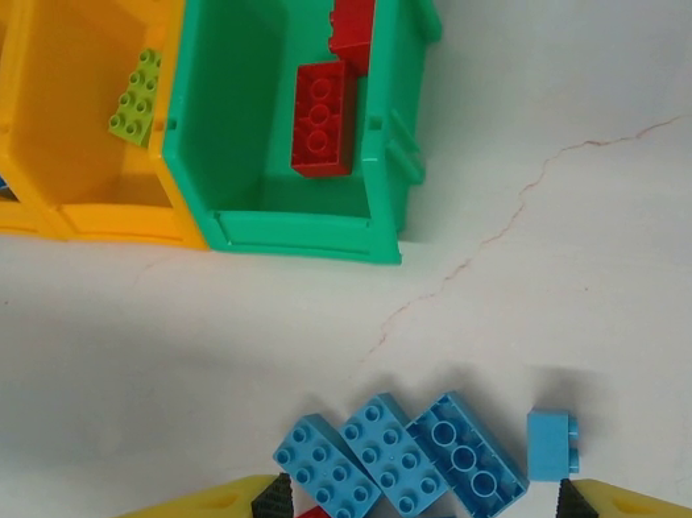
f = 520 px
Name the side of the green brick at x=137, y=96 where the blue bricks is, left or right.
right
Facing the lens head-on, would the green brick at x=137, y=96 be off to your left or right?
right
